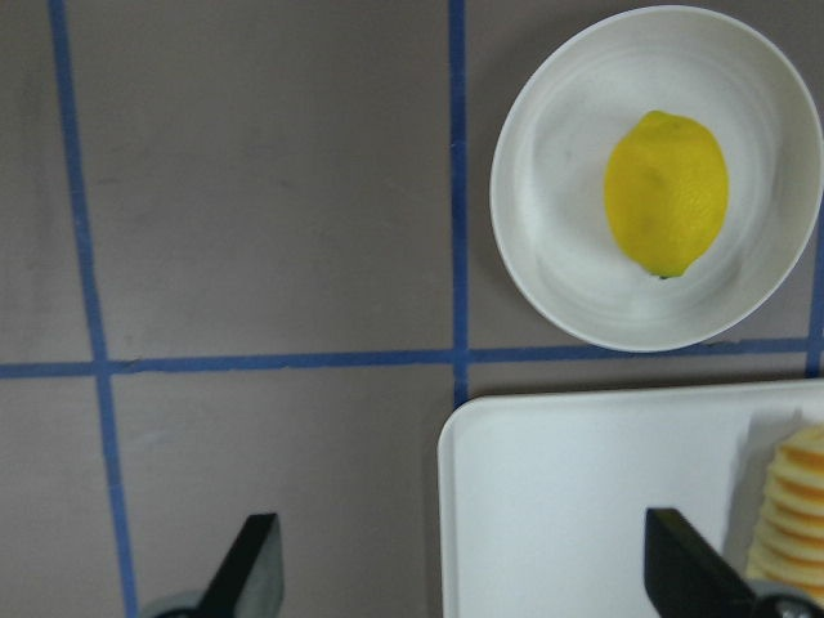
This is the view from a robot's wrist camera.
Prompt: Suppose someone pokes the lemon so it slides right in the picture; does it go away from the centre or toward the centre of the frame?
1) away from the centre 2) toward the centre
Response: 1) away from the centre

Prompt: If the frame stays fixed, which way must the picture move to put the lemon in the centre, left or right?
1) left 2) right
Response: 1) left

